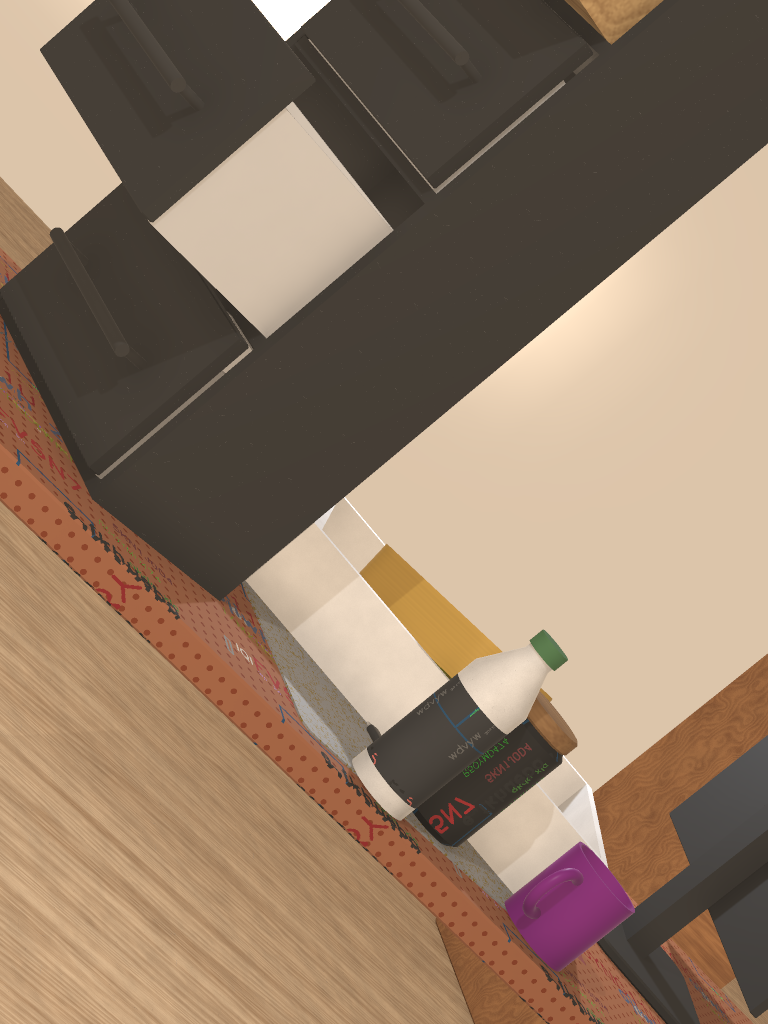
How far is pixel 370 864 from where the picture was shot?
409.9 centimetres

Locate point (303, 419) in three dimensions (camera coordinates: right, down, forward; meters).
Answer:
(-0.059, -0.067, 1.522)

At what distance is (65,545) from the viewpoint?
1420 millimetres

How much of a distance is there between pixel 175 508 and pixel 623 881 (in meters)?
2.56

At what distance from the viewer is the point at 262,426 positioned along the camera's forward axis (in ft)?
4.96

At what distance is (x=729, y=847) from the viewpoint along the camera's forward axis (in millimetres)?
2012

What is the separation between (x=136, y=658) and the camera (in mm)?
3725

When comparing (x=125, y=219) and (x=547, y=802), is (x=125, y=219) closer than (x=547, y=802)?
Yes

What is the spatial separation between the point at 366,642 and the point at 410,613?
0.09 meters

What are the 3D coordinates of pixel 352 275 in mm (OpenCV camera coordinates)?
(-22, -165, 1461)

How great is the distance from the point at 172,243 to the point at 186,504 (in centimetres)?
21.5

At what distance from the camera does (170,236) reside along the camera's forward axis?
1.40m

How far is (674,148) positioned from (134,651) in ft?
7.84

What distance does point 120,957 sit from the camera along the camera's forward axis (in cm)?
269.1

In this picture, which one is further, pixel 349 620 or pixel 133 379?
pixel 349 620

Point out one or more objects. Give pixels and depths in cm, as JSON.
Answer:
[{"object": "mug", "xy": [569, 907], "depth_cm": 166.0}]

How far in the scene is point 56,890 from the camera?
2.67m

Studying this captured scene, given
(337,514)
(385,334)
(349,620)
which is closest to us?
(385,334)
